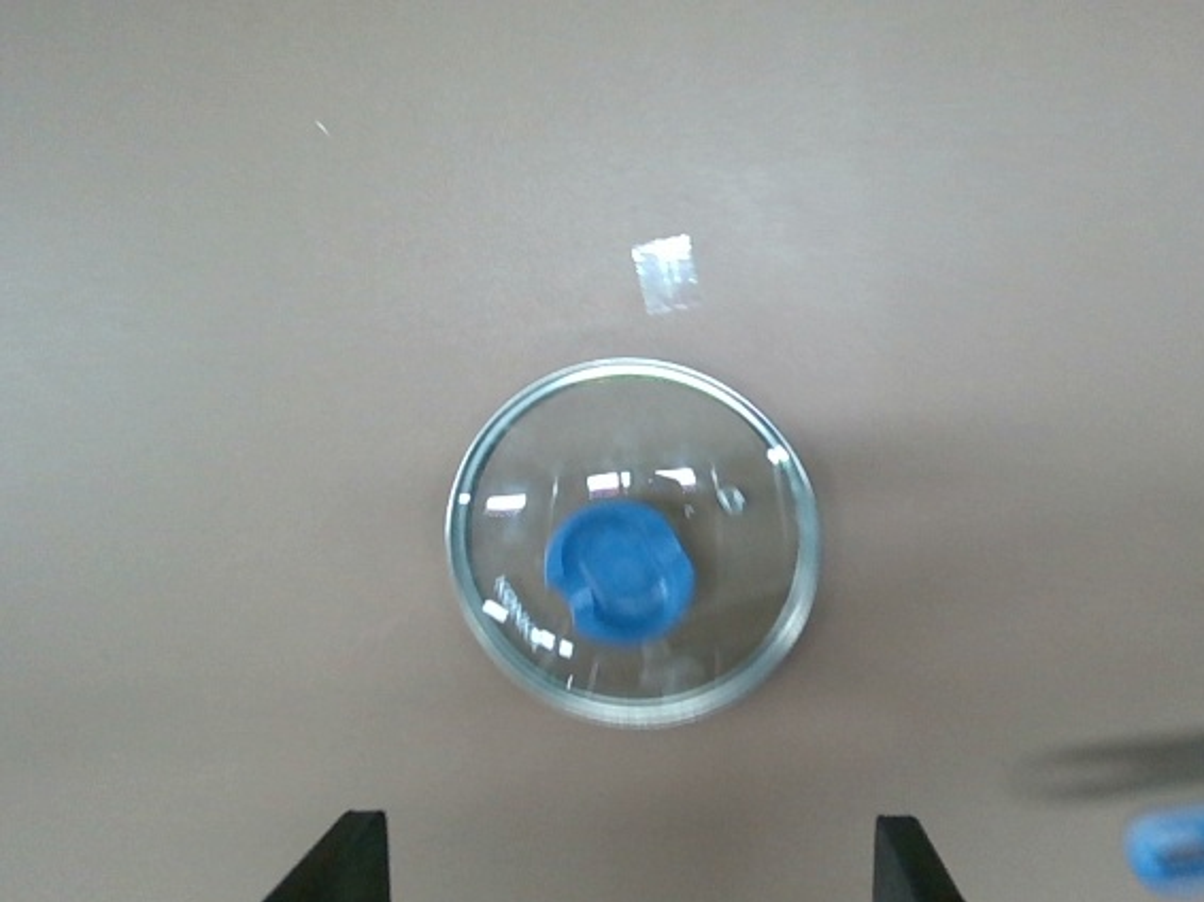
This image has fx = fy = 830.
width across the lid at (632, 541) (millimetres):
170
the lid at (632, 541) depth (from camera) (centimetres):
33.1
